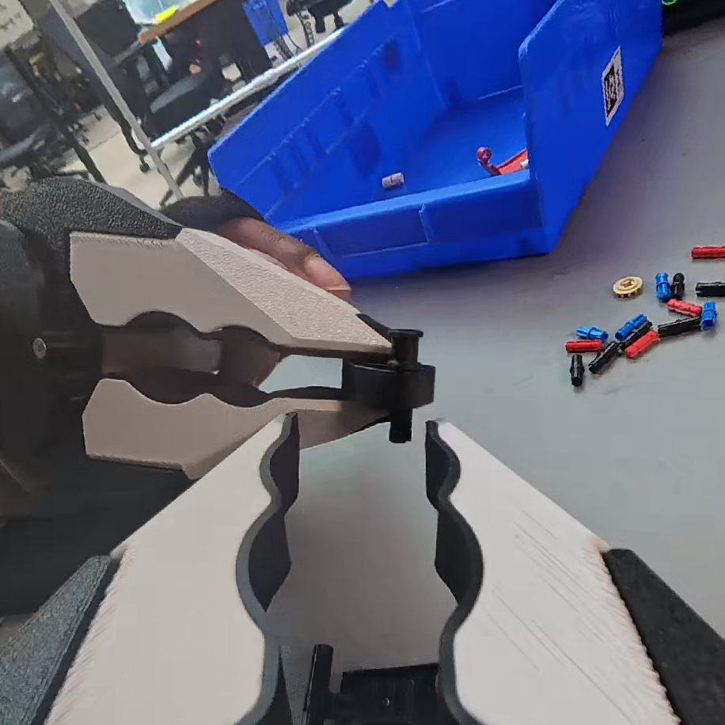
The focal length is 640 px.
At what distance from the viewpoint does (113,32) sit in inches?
114.28

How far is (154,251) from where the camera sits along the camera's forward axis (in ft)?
0.570

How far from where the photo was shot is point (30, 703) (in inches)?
2.57

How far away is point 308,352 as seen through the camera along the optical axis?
0.154 m

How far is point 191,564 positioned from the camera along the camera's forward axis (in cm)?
8.8

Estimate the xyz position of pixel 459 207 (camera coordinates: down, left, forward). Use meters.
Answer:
(-0.074, -0.050, 0.354)

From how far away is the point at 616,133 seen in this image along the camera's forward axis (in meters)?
0.448

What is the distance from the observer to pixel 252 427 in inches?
6.38

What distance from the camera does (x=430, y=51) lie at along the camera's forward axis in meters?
0.615

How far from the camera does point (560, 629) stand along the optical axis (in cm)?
7.6
